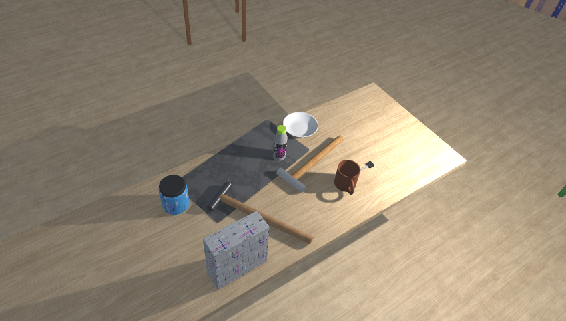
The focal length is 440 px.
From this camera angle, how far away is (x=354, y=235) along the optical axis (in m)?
2.147

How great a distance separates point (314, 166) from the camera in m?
1.548

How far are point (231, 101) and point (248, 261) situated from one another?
164.1 cm

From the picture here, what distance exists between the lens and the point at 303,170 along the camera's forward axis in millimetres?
1501

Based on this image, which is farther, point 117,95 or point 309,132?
point 117,95

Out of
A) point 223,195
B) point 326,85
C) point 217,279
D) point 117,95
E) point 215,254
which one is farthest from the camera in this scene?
point 326,85

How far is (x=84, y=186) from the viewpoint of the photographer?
87.67 inches

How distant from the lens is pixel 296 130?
1649 mm

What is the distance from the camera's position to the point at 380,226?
219.3cm

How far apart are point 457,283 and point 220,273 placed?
1312mm

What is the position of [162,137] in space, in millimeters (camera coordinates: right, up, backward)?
(-677, 129, -2483)

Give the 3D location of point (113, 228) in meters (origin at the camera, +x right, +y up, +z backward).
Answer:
(-0.511, -0.205, -1.335)

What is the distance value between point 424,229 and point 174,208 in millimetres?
1354

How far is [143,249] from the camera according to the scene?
1297 millimetres

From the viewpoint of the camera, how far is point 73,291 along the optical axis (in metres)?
1.199

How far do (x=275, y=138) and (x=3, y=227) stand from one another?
4.726 feet

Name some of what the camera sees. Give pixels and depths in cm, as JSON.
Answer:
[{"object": "box", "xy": [236, 249], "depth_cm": 113.1}, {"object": "hammer", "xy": [308, 166], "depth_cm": 151.4}, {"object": "mug", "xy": [344, 180], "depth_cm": 144.6}]

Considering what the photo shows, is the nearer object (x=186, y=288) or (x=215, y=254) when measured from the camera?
(x=215, y=254)
